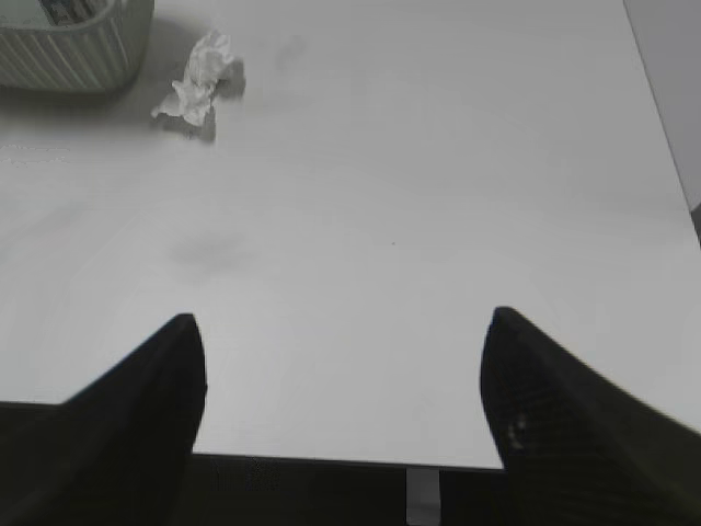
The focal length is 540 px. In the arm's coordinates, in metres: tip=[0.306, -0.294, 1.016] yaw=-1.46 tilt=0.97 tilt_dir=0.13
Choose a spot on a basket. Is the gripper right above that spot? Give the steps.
Basket: at (77, 44)
Where the gripper would land: (350, 488)
Error right in the picture: about -0.192 m
Error up in the picture: about 0.284 m
Picture right, in the arm's axes = (cos(yaw), sin(yaw)) = (cos(-1.46), sin(-1.46)) = (0.111, -0.994)
Picture up, in the arm's axes = (-sin(yaw), cos(yaw)) = (0.994, 0.111)
Move = error right * picture right + error up * picture up = -0.192 * (0.111, -0.994) + 0.284 * (0.994, 0.111) = (0.261, 0.222) m
Goal = tip + move = (0.306, -0.294) + (0.261, 0.222) = (0.567, -0.072) m
Distance to move = sqrt(0.261^2 + 0.222^2) = 0.343 m
Lined up (within 0.02 m)? 0.343 >= 0.02, so no
